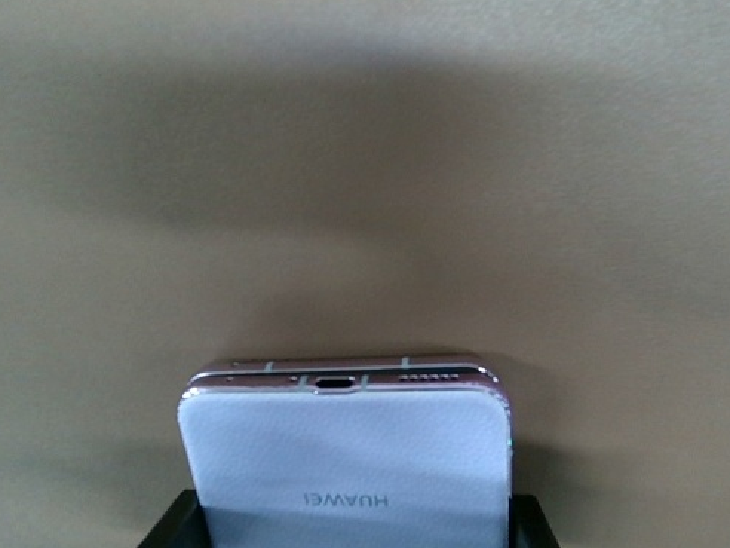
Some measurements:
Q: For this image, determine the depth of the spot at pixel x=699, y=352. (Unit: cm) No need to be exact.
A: approx. 13 cm
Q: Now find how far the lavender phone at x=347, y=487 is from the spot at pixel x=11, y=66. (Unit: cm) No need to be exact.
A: approx. 12 cm
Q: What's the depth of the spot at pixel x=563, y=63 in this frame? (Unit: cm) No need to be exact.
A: approx. 11 cm
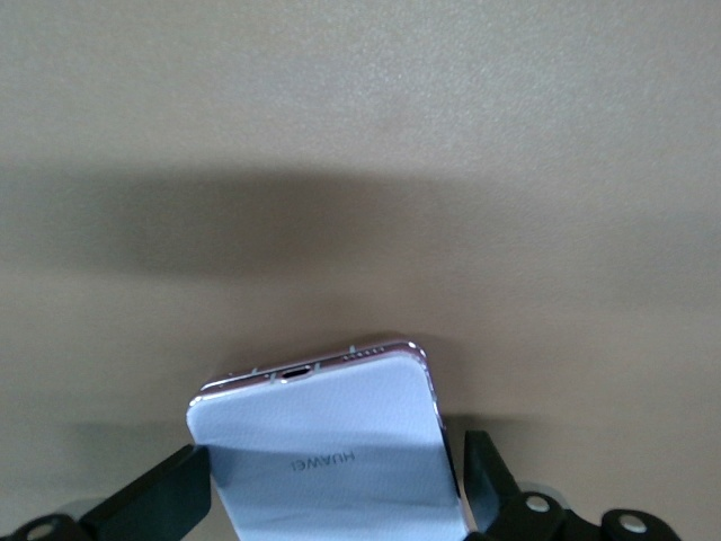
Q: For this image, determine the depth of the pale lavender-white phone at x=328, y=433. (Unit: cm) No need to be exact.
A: approx. 13 cm
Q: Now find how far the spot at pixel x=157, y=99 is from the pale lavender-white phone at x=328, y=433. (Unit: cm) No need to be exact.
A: approx. 11 cm
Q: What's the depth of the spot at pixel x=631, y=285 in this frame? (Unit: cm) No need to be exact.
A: approx. 14 cm
